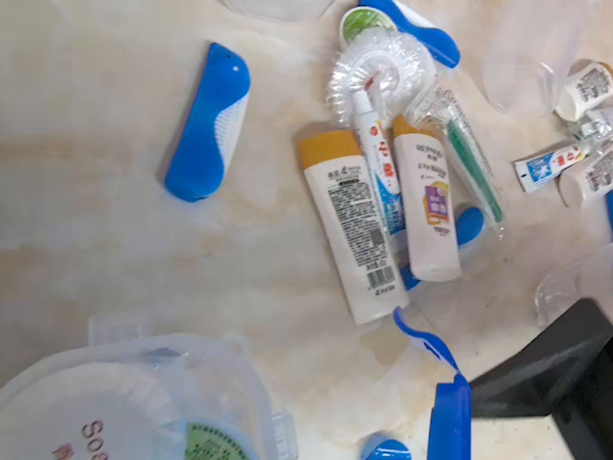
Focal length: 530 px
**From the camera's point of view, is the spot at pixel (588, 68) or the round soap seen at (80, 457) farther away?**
spot at pixel (588, 68)

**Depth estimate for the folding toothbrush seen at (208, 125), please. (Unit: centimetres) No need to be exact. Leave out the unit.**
34

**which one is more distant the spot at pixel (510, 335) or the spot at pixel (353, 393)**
spot at pixel (510, 335)

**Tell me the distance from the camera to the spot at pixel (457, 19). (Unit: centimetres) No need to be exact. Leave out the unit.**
47

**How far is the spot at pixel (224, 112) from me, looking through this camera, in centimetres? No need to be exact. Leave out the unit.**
35

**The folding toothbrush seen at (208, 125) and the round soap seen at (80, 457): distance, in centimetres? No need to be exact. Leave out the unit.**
22

